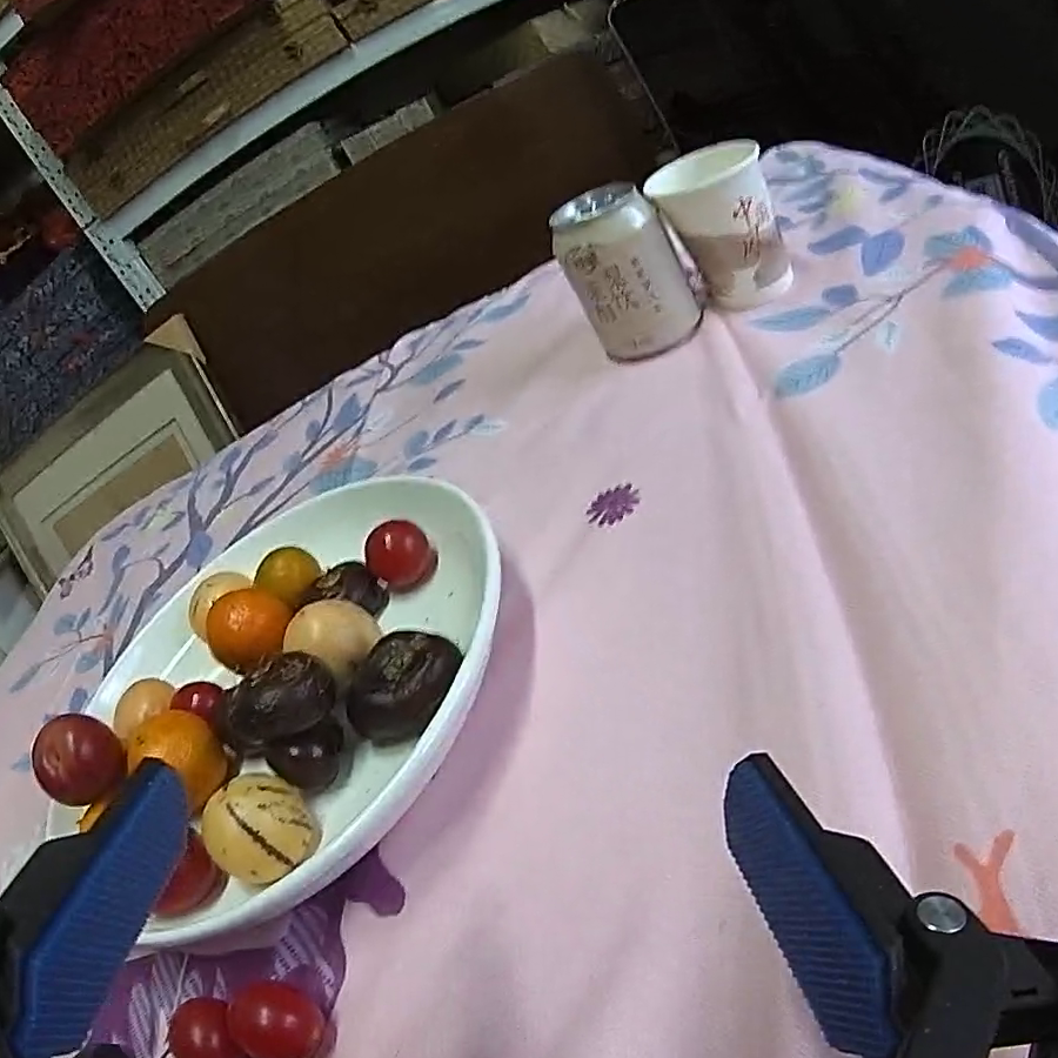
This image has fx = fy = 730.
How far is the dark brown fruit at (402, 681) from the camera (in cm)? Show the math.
Real size ≈ 4.4 cm
Edges: (365, 737), (434, 634)
Size in pixels = √((434 - 365)² + (737 - 634)²) = 124 px
Distance from the camera = focal length × real size / size in pixels = 730 × 4.4 / 124 = 25.9 cm
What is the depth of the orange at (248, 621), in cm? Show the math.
Real size ≈ 3.8 cm
Edges: (229, 666), (262, 590)
Size in pixels = √((262 - 229)² + (666 - 590)²) = 83 px
Distance from the camera = focal length × real size / size in pixels = 730 × 3.8 / 83 = 33.4 cm
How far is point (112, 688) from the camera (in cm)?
37.4
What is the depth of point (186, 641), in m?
0.394
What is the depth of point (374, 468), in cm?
45.8
